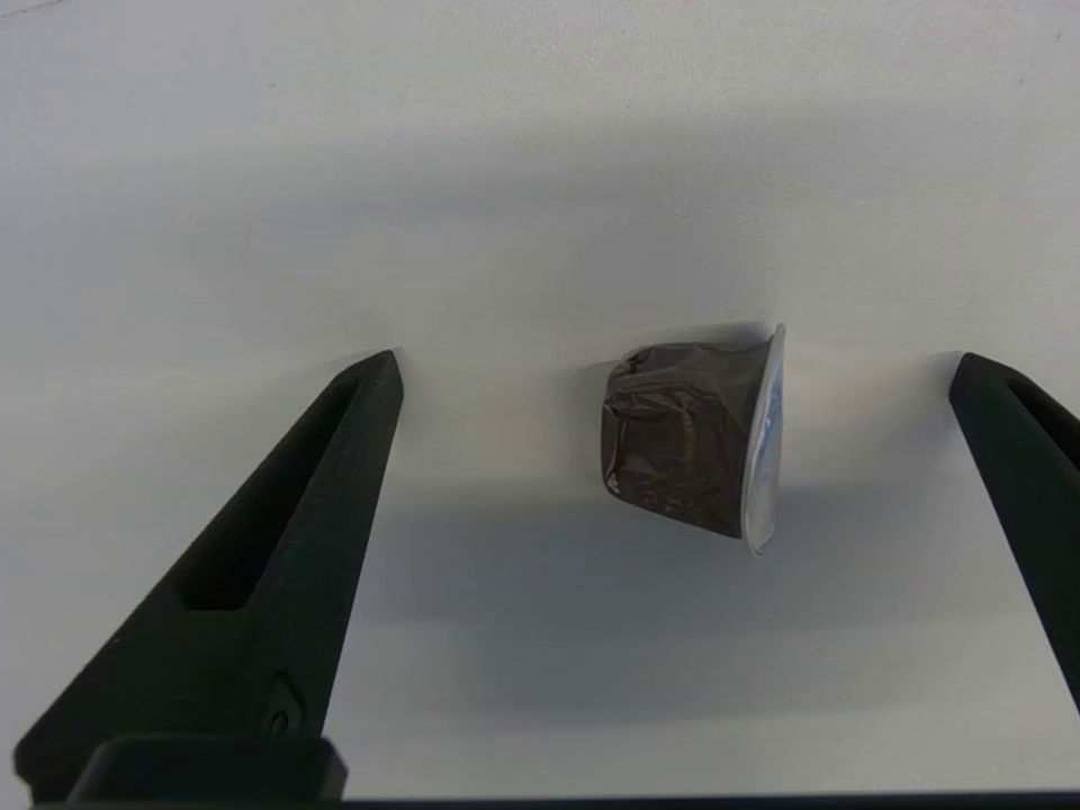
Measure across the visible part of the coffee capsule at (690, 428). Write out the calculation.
Actual size ≈ 2.9 cm
Endpoints: (688, 524), (693, 342)
Size in the image = √((693 - 688)² + (524 - 342)²) = 182 px
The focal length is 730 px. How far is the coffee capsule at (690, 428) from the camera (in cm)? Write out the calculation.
Distance from the camera = focal length × actual size / size in the image = 730 × 2.9 / 182 = 11.6 cm
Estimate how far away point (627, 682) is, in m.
0.15
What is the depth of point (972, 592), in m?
0.14
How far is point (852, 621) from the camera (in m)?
0.14
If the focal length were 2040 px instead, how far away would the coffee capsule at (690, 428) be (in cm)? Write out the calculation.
Distance from the camera = focal length × actual size / size in the image = 2040 × 2.9 / 182 = 32.5 cm
